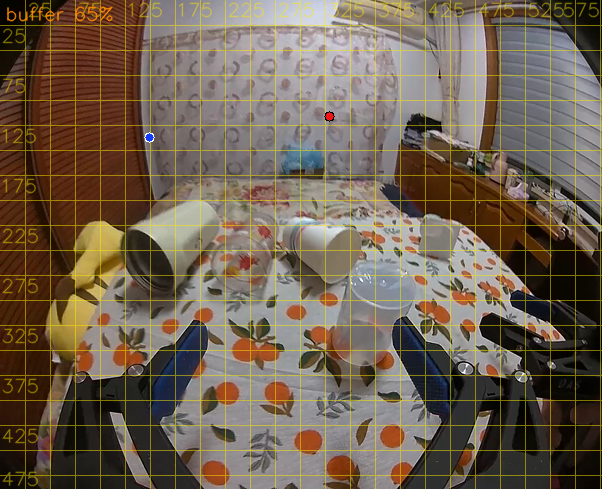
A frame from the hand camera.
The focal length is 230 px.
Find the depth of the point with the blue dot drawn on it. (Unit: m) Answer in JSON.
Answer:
{"answer_m": 1.61}
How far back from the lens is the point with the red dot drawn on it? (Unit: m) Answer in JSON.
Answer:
{"answer_m": 1.82}
